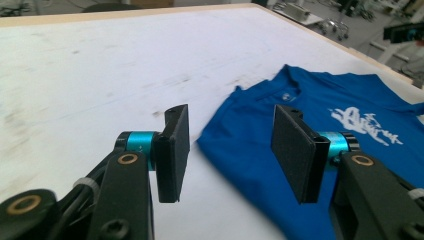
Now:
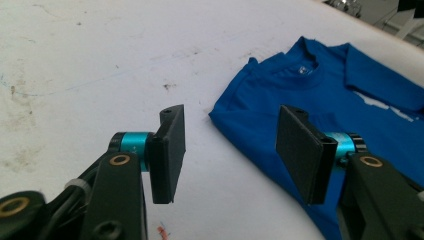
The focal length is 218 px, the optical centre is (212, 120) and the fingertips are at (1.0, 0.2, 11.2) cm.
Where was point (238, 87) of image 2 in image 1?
[224, 115]
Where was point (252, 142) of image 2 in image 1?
[236, 169]
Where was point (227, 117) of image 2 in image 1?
[213, 144]
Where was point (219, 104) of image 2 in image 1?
[206, 131]
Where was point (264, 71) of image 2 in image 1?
[249, 98]
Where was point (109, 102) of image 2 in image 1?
[101, 130]
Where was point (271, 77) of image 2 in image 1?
[256, 104]
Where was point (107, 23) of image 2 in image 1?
[102, 51]
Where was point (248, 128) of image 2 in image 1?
[232, 155]
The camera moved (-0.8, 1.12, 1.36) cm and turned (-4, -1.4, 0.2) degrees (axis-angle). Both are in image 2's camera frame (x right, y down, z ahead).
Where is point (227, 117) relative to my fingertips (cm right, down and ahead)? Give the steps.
Match in image 1: (213, 144)
Lens distortion: small
Corrected for the turn = (213, 144) rotated by (4, 1.4, -0.2) degrees = (218, 129)
Shift in y = 129 - 117 = 12 px
Pixels from centre = 129 - 120 = 9 px
Depth = (focal length · move down - pixels from centre · move ahead) / shift = (218 · 1.12 - 9 · 1.36) / 12 = (244.16 - 12.24) / 12 = 231.92 / 12 = 19.3 cm
Right of the camera = (x - centre x) · depth / focal length = (227 - 212) · 19.3 / 218 = 1.3 cm
Down from the camera = (y - centre y) · depth / focal length = (117 - 120) · 19.3 / 218 = -0.3 cm
Offset = (right, down, depth) - fingertips = (1.3, -0.3, 19.3) - (1.0, 0.2, 11.2) = (0.3, -0.5, 8.1) cm
Between the fingers? no
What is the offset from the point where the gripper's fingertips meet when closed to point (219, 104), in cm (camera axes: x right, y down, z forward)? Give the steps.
Match in image 1: (206, 131)
Lens distortion: small
Corrected for the turn = (206, 131) rotated by (4, 1.4, -0.2) degrees = (211, 116)
Shift in y = 116 - 104 = 12 px
Pixels from centre = 116 - 120 = -4 px
Depth = (focal length · move down - pixels from centre · move ahead) / shift = (218 · 1.12 - (-4) · 1.36) / 12 = (244.16 - (-5.44)) / 12 = 249.6 / 12 = 20.8 cm
Right of the camera = (x - centre x) · depth / focal length = (219 - 212) · 20.8 / 218 = 0.7 cm
Down from the camera = (y - centre y) · depth / focal length = (104 - 120) · 20.8 / 218 = -1.5 cm
Offset = (right, down, depth) - fingertips = (0.7, -1.5, 20.8) - (1.0, 0.2, 11.2) = (-0.3, -1.7, 9.6) cm
Between the fingers? no
